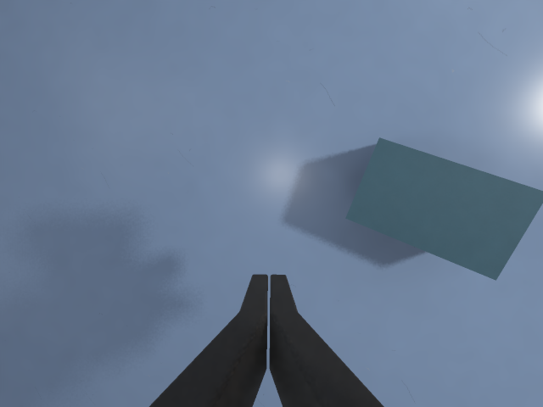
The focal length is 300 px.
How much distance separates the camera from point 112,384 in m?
0.38

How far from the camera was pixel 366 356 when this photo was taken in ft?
0.85

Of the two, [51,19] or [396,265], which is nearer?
[396,265]

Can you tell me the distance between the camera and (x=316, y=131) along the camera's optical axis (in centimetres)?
24.6

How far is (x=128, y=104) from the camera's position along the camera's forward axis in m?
0.31

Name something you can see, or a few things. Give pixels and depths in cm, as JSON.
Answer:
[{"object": "block", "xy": [444, 207], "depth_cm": 15.4}]

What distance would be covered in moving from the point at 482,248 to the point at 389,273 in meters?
0.10

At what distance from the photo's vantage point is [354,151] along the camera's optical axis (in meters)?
0.24

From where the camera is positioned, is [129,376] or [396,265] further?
[129,376]

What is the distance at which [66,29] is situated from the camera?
0.32 metres

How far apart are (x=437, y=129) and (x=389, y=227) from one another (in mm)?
100

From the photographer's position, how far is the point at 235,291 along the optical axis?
29.6 centimetres

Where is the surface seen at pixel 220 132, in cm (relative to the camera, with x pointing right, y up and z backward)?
(-4.7, 6.5, -27.6)

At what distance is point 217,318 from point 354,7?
303 mm

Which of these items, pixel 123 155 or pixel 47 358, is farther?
pixel 47 358

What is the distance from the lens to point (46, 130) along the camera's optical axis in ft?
1.16

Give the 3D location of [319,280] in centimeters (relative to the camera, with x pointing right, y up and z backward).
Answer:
(4.2, -6.8, -26.4)

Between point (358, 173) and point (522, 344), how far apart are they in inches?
6.77
